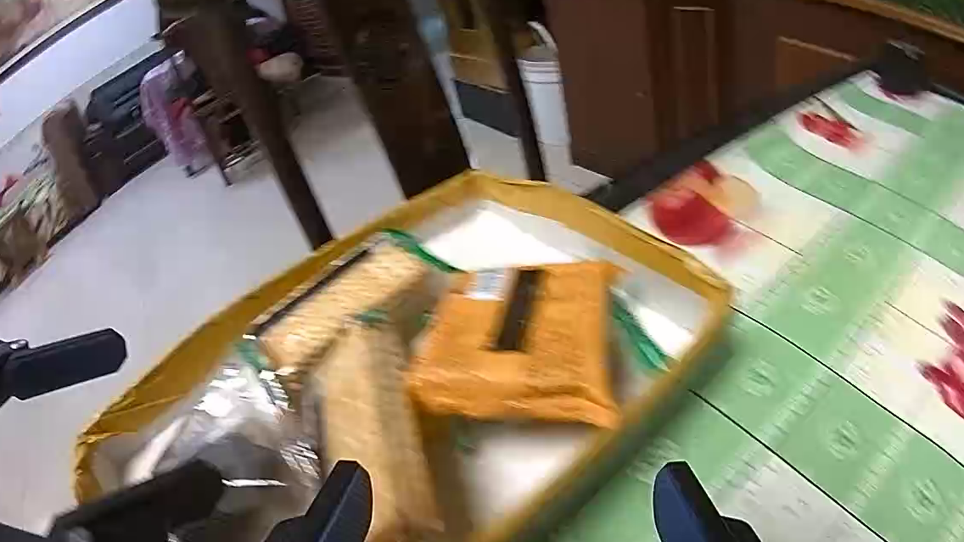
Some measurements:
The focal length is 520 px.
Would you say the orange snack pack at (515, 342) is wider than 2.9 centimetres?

Yes

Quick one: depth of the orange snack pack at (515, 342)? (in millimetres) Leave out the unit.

189

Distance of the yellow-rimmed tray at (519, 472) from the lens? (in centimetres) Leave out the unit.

20.2

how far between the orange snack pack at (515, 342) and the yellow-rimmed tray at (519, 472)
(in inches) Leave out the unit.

2.1

